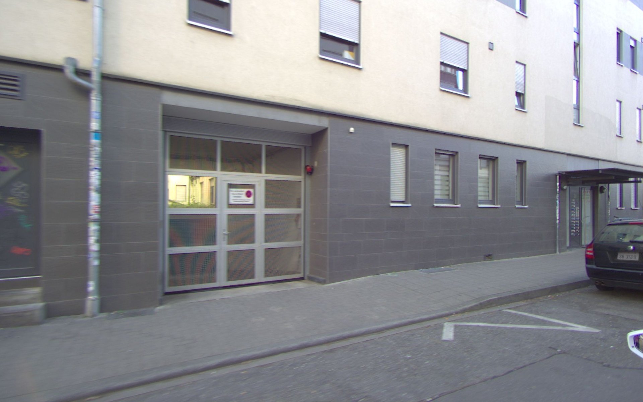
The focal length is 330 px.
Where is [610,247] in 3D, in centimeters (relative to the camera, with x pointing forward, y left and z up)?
(607, -526, -77)

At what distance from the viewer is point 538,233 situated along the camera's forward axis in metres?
10.6

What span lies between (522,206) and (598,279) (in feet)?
13.9

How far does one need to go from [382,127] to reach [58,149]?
5.86 metres

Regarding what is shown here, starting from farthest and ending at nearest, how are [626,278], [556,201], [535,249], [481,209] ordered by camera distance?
[556,201]
[535,249]
[481,209]
[626,278]

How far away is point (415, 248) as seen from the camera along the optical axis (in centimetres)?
800

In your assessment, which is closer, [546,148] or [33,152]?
[33,152]

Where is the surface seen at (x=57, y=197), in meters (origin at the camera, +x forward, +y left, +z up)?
(4.57, 3.70, 0.08)

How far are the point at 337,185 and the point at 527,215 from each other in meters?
7.11

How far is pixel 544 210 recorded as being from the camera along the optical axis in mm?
10858

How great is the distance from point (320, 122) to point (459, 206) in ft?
14.8

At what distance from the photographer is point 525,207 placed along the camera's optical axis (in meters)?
10.3

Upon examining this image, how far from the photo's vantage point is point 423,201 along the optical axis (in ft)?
26.4

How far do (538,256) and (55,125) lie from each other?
1133cm

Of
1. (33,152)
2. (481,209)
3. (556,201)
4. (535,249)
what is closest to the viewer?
(33,152)

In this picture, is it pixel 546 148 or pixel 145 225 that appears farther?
pixel 546 148

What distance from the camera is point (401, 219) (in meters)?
7.72

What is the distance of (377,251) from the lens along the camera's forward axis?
7.38 meters

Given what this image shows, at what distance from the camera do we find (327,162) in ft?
22.2

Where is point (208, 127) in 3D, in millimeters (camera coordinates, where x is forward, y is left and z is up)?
(6326, 2208, 1395)

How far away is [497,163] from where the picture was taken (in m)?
9.54

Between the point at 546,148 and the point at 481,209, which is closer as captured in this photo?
the point at 481,209

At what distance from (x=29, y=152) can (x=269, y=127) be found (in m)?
3.87
